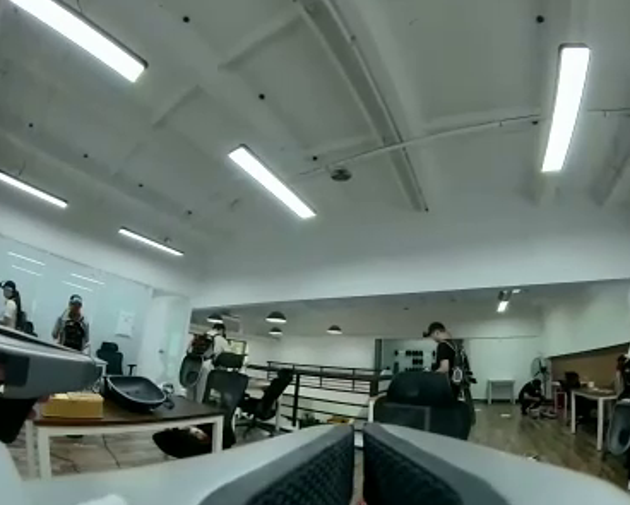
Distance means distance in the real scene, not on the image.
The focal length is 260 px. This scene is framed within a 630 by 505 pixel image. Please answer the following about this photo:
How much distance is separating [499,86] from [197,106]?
314.5 cm

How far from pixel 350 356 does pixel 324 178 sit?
3559 millimetres

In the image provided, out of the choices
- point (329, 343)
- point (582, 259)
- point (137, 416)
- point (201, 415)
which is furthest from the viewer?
point (329, 343)

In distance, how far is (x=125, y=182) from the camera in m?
4.271

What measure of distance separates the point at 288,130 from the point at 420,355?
14.512 feet

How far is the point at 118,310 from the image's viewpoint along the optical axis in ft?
15.211

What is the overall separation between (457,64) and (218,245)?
5.838 metres

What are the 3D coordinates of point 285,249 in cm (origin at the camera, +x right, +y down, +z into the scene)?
(-56.8, -6.9, 494.6)

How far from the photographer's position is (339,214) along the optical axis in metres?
4.520

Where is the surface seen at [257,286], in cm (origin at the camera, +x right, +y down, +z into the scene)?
(-112.1, 64.6, 499.9)

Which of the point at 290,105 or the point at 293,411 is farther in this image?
the point at 293,411

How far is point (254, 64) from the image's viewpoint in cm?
231.9

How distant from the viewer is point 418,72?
6.579 ft

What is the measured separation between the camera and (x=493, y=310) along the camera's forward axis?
4.617 metres

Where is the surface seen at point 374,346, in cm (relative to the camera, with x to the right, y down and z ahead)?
(116.0, 187.1, 481.9)

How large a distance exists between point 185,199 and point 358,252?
128.81 inches

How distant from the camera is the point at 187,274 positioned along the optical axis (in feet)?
19.664

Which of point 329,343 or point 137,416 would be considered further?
point 329,343

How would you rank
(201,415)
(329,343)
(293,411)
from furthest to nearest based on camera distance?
(329,343)
(293,411)
(201,415)

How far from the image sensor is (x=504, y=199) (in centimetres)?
305.2

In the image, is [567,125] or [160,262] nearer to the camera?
[567,125]

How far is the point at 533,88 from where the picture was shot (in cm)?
170.9

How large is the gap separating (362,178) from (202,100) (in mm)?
2206
